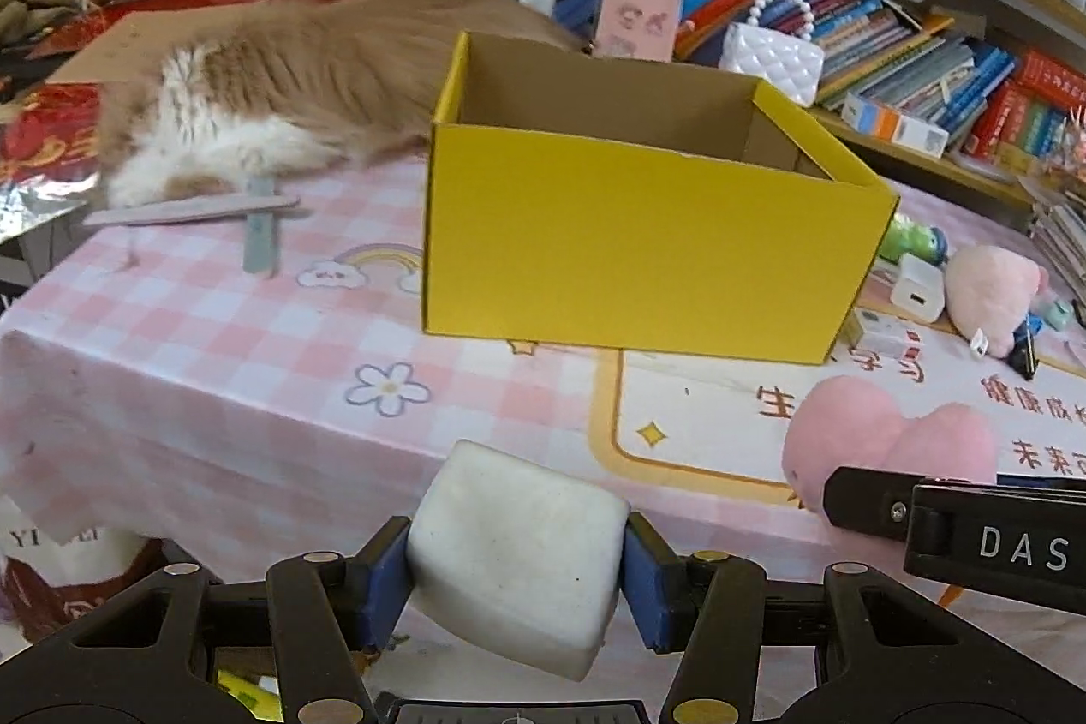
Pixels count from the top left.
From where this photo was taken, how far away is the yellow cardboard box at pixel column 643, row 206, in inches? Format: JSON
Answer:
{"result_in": 11.3}
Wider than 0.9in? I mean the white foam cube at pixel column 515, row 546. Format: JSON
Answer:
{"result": true}
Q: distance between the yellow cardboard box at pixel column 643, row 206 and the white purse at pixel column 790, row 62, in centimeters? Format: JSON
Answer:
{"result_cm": 55.0}
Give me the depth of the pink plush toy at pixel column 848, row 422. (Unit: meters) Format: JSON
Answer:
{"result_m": 0.185}
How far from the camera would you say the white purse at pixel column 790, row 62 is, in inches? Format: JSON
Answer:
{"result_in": 26.1}
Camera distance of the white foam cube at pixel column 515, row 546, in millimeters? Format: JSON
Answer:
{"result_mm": 135}
